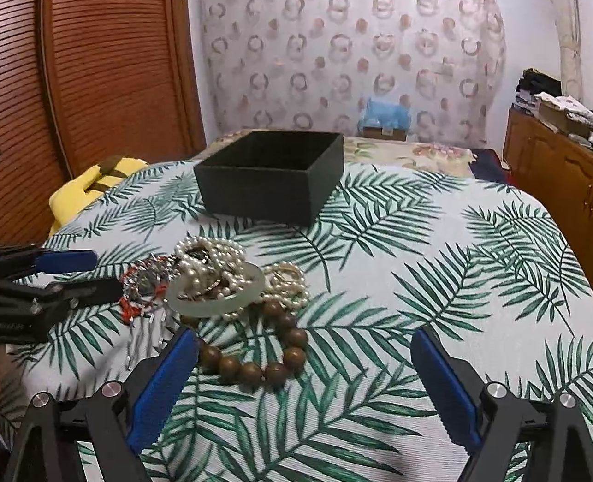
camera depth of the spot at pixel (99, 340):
17.4cm
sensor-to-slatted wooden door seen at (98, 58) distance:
69.8cm
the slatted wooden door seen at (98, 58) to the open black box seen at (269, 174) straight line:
105.3cm
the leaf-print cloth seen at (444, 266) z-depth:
20.8cm
